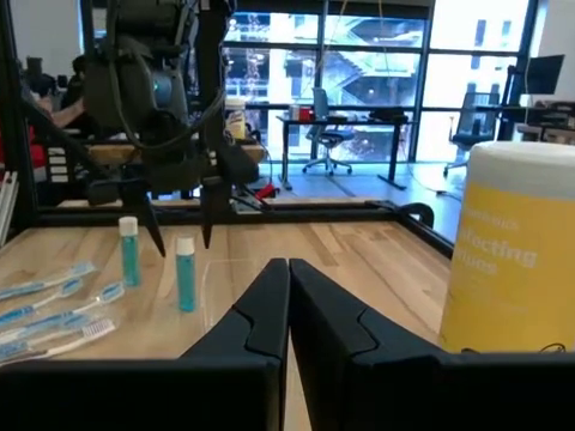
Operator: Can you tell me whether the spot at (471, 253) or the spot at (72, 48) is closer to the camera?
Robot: The spot at (471, 253).
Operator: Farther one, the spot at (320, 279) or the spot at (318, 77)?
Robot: The spot at (318, 77).
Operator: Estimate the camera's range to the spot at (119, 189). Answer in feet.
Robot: 1.3 ft.
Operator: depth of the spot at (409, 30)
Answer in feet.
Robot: 15.6 ft.
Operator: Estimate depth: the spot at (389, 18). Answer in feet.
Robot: 15.3 ft.
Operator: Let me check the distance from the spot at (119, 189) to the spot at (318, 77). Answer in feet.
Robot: 15.1 ft.
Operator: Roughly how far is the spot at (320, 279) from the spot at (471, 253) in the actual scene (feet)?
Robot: 0.9 ft.
